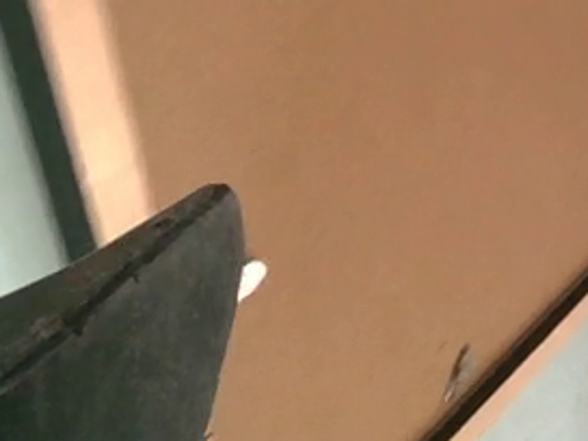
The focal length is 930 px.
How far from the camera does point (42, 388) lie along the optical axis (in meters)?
0.09

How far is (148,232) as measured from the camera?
141 millimetres

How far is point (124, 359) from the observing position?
110mm

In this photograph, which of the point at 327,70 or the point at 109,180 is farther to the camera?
the point at 327,70

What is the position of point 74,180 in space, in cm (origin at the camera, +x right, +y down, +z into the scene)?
(-5.0, -1.0, 23.7)

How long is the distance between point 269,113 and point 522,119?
0.15 meters

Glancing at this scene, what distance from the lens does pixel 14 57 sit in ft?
0.74

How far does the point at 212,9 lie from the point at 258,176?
0.05 m

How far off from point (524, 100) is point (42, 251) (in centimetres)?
21.5

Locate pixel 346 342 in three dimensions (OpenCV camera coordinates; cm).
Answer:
(2.0, 4.3, 33.9)

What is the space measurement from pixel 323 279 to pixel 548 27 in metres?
0.15

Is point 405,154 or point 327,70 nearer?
point 327,70

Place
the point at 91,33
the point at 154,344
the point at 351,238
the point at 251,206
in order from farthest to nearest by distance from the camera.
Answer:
the point at 351,238, the point at 251,206, the point at 91,33, the point at 154,344

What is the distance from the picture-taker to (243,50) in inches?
10.53

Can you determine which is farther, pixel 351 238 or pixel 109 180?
pixel 351 238

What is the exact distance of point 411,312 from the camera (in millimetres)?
364

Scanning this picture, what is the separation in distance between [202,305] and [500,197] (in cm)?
27.6

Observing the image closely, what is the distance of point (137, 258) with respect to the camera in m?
0.12

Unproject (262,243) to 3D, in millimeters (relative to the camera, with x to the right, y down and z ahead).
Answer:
(-8, 6, 293)

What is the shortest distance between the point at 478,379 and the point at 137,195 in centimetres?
22.5

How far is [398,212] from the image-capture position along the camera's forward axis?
34.0cm

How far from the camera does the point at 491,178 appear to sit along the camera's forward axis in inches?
14.99

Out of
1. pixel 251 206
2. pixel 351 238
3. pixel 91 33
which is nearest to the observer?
pixel 91 33
